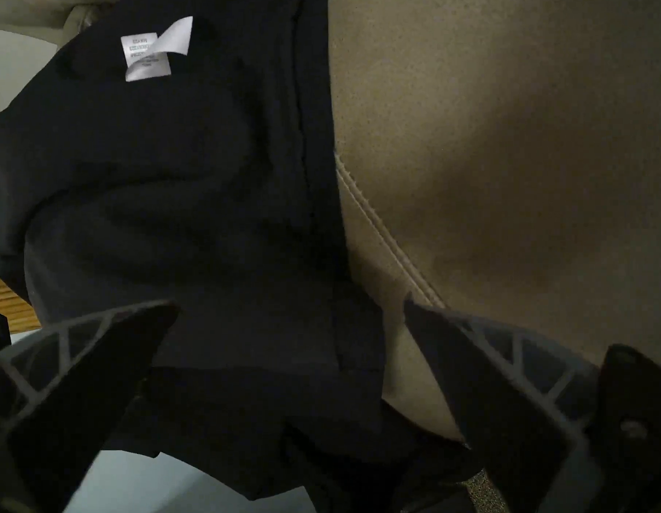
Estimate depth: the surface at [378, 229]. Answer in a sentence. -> It's 0.163m away.
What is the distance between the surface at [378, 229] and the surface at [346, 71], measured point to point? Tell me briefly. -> 0.072m or so.
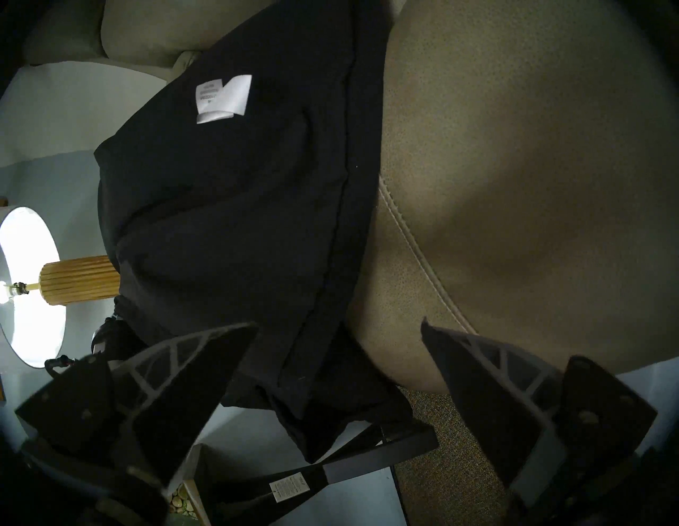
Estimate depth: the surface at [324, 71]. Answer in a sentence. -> It's 0.161m away.
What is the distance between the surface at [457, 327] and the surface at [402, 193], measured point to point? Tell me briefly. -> 0.085m or so.
